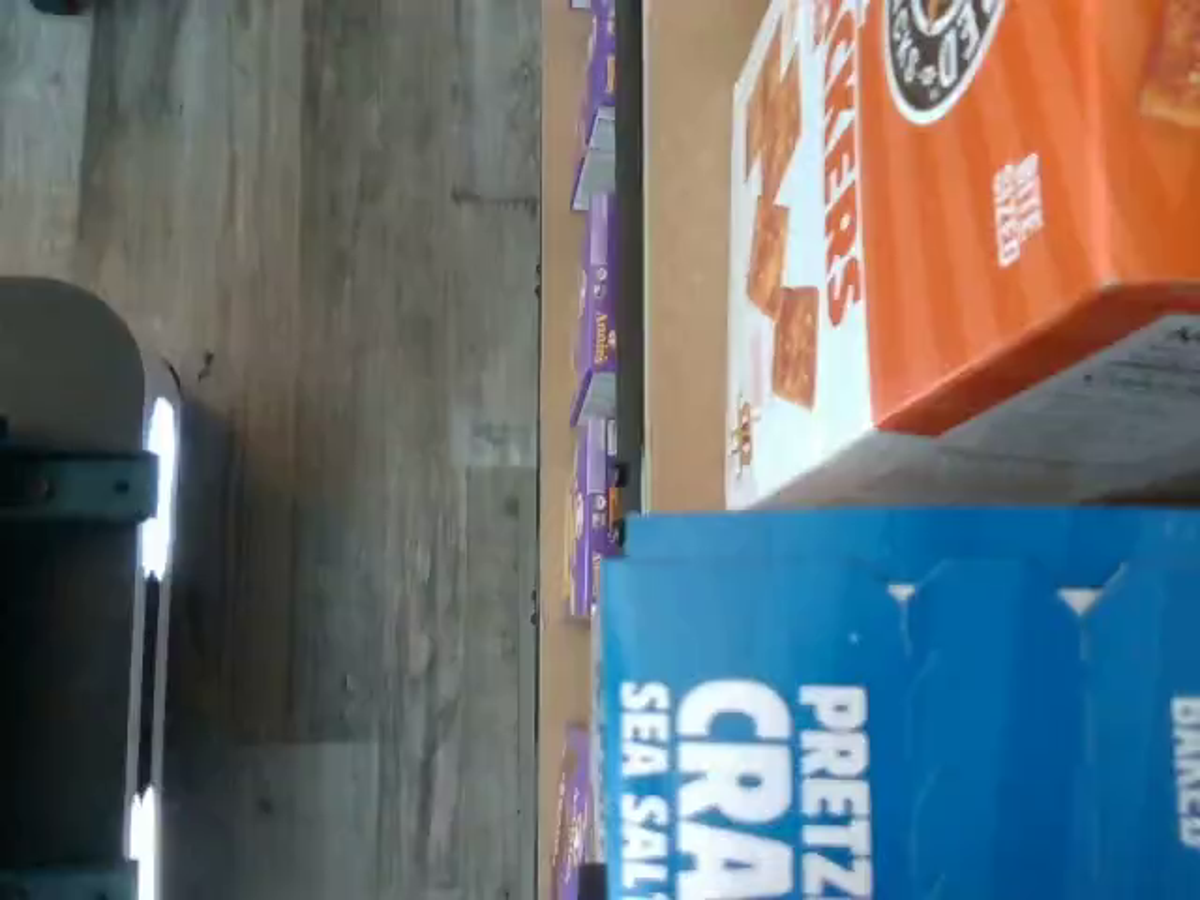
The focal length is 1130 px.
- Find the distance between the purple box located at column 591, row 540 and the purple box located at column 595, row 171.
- About 34.6 cm.
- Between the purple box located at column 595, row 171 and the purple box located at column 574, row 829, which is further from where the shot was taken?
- That would be the purple box located at column 595, row 171.
